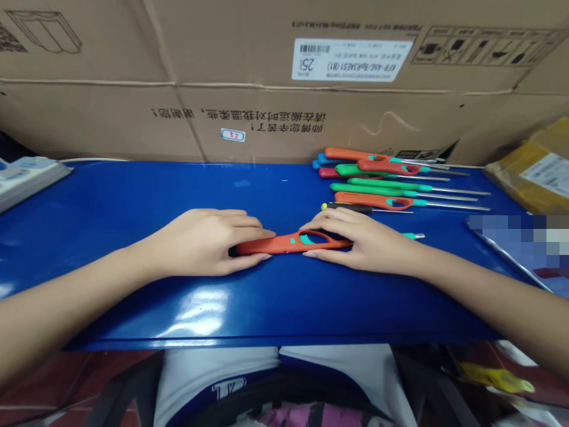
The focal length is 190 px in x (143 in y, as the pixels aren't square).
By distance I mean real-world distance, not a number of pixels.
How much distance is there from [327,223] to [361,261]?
70mm

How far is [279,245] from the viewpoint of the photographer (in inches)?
9.74

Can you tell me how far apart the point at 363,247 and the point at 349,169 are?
0.699 ft

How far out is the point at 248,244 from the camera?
240 millimetres

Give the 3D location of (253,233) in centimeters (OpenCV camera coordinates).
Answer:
(-3.5, 3.0, 21.0)

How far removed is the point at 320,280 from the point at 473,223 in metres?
0.270

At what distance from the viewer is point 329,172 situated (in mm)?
380

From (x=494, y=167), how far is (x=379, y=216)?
326 mm

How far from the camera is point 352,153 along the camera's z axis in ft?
1.223

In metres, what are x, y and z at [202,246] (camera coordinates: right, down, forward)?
(-0.078, 0.042, 0.178)

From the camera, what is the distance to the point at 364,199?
332mm

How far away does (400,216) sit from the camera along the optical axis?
0.325m

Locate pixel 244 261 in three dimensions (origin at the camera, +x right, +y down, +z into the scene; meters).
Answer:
(-0.046, 0.072, 0.213)

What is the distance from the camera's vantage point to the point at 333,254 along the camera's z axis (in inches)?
9.46

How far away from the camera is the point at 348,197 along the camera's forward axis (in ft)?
1.084

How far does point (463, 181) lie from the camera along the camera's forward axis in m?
0.425

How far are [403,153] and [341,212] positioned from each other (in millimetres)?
291

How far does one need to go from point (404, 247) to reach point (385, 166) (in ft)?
0.751
